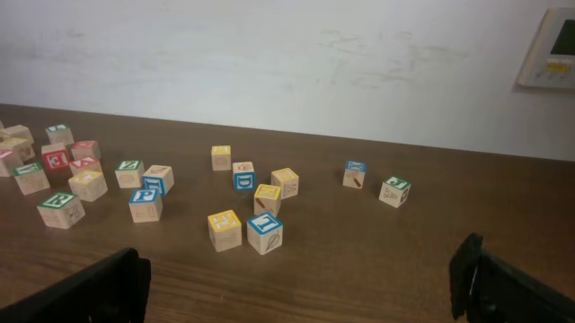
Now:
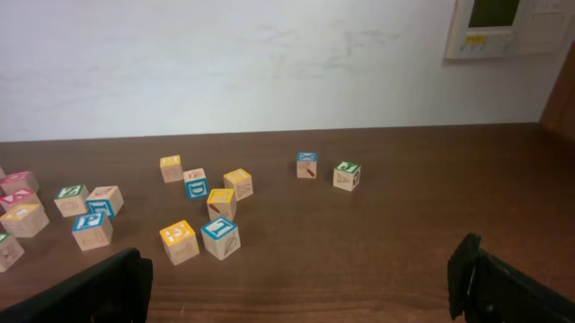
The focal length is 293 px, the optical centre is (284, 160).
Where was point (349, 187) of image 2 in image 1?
[396, 204]
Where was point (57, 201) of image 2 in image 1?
[117, 172]
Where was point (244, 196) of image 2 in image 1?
[289, 196]
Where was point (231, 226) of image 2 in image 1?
[276, 223]
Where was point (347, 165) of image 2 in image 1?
[396, 181]
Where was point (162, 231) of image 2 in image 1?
[210, 217]
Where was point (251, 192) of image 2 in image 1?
[295, 193]
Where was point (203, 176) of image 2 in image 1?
[251, 170]
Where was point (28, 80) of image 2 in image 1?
[104, 58]
